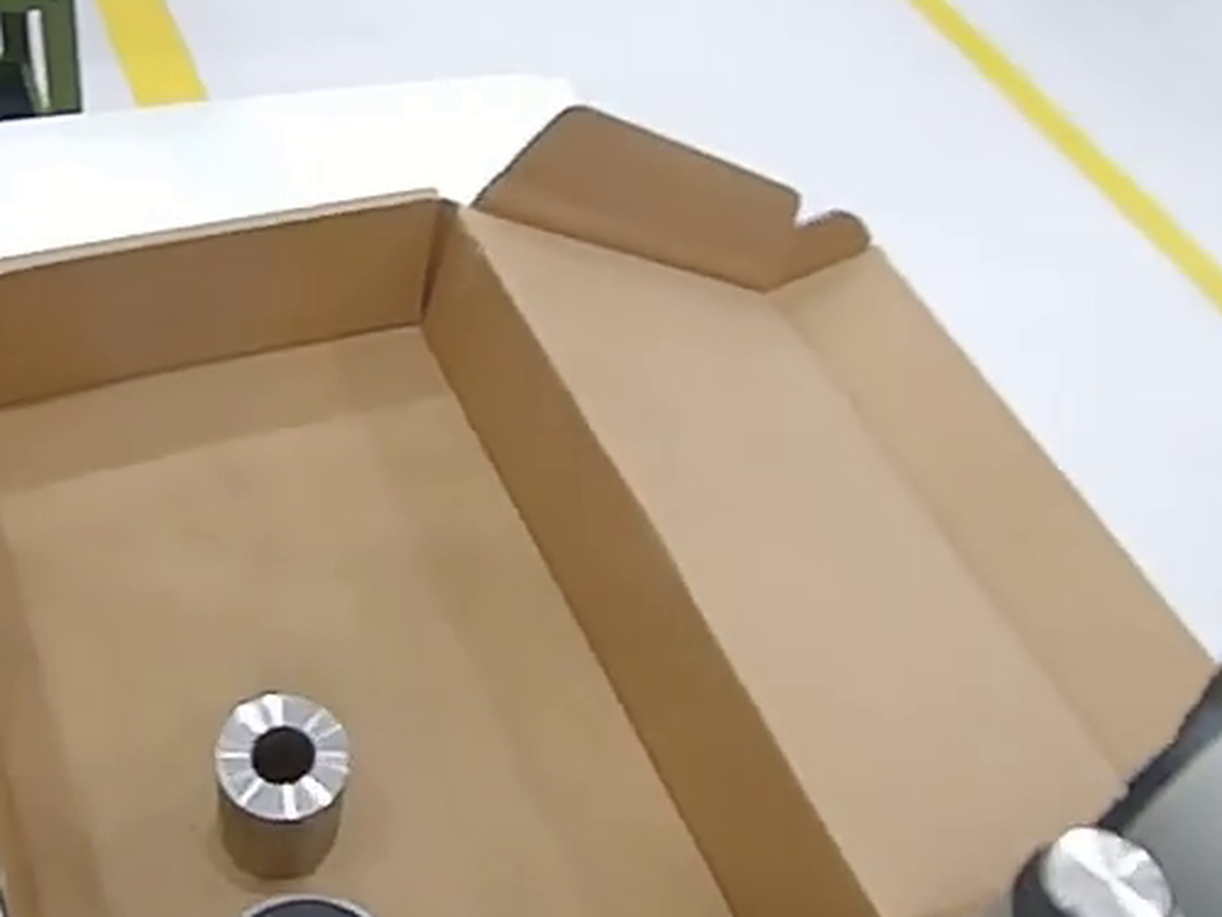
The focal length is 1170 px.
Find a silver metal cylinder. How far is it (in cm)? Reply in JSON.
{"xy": [284, 761], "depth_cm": 34.1}
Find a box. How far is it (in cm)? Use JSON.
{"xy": [717, 644], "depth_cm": 35.4}
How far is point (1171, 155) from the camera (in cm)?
179.0
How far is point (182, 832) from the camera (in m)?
0.36
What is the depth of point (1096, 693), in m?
0.46
